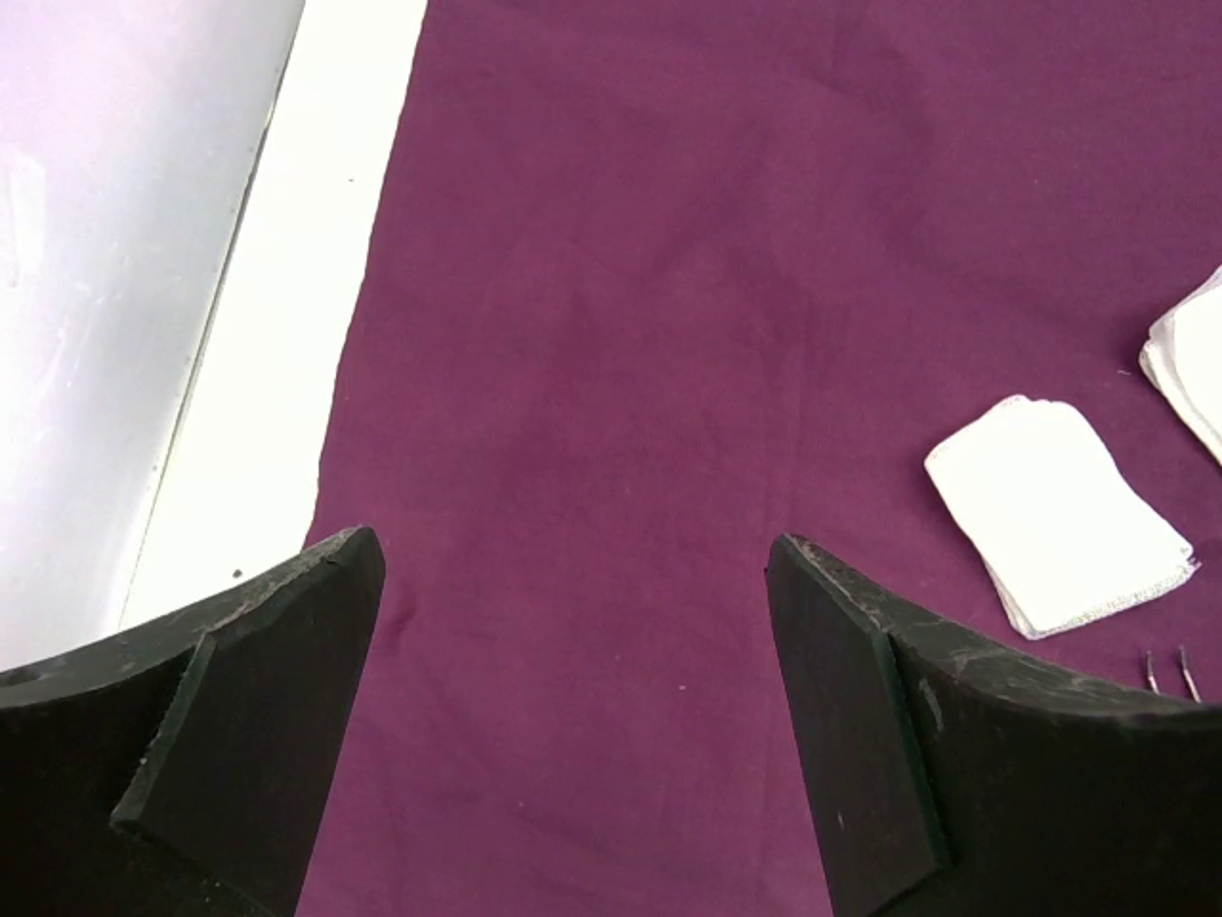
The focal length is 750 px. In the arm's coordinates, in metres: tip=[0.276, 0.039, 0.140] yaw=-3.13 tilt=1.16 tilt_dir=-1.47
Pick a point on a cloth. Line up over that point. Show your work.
Cloth: at (1075, 549)
Going straight down, the gripper lands at: (656, 604)
Gap right in the image: about 0.134 m
Gap up in the image: about 0.014 m
Image right, in the arm's axes = (cos(yaw), sin(yaw)) = (cos(-3.13), sin(-3.13)) = (-1.000, -0.012)
Image up, in the arm's axes = (-sin(yaw), cos(yaw)) = (0.012, -1.000)
Move = gap right * image right + gap up * image up = 0.134 * (-1.000, -0.012) + 0.014 * (0.012, -1.000) = (-0.134, -0.016) m
Goal = tip + move = (0.276, 0.039) + (-0.134, -0.016) = (0.142, 0.023) m
Distance to move = sqrt((-0.134)^2 + (-0.016)^2) = 0.135 m
Lined up before the move (within 0.02 m)? 0.135 >= 0.02, so no
